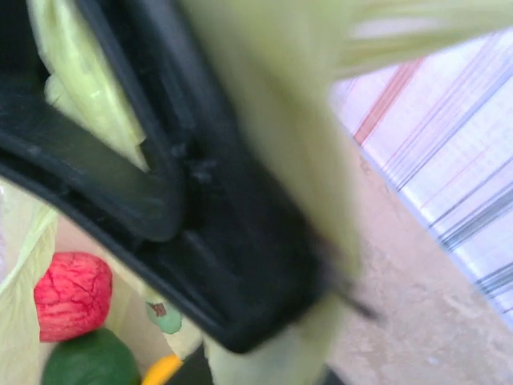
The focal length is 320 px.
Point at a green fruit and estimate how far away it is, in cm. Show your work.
Position in the image: (94, 358)
Edge pixels: (50, 356), (132, 356)
Size in the image = 132 − 50 = 82 px
Real size ≈ 7.1 cm
Distance = focal length × real size / size in the image = 320 × 7.1 / 82 = 27.7 cm
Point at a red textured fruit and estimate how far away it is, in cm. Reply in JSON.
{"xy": [68, 316], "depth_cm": 27.5}
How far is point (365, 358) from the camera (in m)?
0.356
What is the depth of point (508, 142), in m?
0.449
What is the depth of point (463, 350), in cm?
39.9
